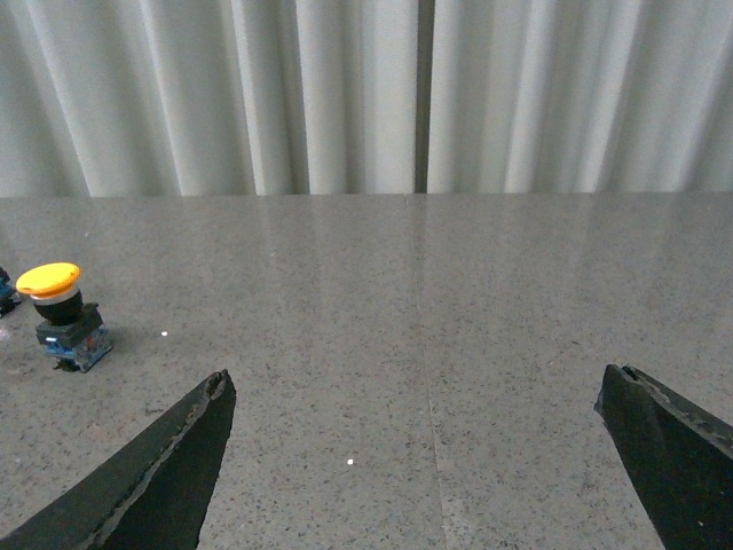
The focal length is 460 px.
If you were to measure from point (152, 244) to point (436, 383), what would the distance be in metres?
0.391

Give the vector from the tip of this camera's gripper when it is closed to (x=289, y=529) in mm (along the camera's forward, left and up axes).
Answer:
(139, 49, -109)

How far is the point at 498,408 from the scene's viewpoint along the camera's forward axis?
1.020ft

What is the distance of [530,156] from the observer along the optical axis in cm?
66.8

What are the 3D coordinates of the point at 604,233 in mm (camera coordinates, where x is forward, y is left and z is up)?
(560, -293, 58)

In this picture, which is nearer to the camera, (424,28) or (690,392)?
(690,392)

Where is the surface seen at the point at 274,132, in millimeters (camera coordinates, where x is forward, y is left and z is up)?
(670, 136, 218)

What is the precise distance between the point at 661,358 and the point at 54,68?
0.780 meters

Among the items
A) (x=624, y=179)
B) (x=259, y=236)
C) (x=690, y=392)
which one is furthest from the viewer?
(x=624, y=179)

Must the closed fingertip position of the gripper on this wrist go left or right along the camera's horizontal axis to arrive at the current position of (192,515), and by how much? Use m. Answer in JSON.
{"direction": "left", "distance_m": 0.039}

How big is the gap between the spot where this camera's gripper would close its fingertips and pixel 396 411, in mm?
220

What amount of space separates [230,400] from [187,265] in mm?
431

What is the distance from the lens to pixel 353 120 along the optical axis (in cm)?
67.2

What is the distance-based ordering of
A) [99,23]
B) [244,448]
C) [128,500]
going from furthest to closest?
1. [99,23]
2. [244,448]
3. [128,500]

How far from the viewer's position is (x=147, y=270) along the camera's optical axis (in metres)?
0.487

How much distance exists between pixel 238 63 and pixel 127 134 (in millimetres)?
210

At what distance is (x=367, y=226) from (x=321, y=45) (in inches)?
9.87

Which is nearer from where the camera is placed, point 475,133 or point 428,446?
point 428,446

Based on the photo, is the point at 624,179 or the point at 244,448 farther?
the point at 624,179

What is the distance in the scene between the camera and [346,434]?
29.4 centimetres

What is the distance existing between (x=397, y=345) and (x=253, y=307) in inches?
5.59

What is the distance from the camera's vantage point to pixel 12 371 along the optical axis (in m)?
0.348

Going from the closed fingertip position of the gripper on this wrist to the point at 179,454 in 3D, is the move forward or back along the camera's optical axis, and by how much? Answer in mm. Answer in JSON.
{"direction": "back", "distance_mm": 25}

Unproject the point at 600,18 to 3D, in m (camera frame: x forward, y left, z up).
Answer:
(0.587, -0.304, 0.341)

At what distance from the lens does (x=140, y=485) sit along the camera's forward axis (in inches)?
2.59

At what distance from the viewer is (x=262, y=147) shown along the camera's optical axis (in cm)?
66.9

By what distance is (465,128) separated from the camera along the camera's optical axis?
0.661m
